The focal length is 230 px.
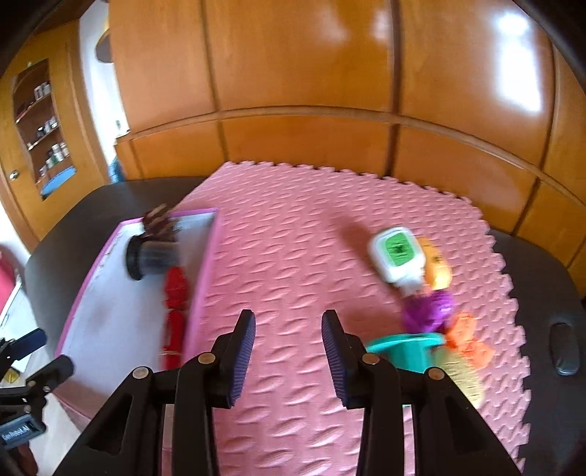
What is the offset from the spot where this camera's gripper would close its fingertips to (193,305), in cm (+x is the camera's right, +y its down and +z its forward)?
(-9.0, 1.1, 6.6)

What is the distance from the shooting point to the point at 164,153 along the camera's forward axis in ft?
1.809

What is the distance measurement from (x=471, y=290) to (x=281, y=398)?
0.861 ft

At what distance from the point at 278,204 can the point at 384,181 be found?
0.222m

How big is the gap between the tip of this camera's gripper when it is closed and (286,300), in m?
0.107

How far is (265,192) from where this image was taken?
1.274 ft

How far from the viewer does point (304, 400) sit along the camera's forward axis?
0.529 feet

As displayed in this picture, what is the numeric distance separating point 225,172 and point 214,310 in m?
0.345

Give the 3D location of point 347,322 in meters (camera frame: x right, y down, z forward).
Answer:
(0.058, 0.067, 0.213)

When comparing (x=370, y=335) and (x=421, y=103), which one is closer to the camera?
(x=370, y=335)

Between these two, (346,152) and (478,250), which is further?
(346,152)

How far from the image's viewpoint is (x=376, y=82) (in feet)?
0.963

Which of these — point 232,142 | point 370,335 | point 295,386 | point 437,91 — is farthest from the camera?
point 232,142

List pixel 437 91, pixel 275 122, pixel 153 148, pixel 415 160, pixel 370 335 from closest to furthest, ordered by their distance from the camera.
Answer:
pixel 370 335, pixel 437 91, pixel 415 160, pixel 275 122, pixel 153 148

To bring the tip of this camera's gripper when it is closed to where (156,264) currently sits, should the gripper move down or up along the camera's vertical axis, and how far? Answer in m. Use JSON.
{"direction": "up", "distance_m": 0.026}

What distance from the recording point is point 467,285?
0.226 meters

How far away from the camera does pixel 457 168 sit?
1.113 ft

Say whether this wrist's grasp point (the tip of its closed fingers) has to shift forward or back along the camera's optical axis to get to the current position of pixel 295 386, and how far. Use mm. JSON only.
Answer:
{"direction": "forward", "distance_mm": 42}

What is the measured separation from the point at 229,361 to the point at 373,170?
0.456 metres

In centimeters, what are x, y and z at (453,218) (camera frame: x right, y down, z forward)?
(29.5, -6.6, 32.1)

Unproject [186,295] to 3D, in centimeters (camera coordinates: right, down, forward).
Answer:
(-10.6, 4.1, 21.5)

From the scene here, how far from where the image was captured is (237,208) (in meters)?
0.359

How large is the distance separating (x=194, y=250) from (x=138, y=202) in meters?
0.374

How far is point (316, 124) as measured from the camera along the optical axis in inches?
15.49

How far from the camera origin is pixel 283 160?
0.476m

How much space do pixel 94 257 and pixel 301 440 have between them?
500 millimetres
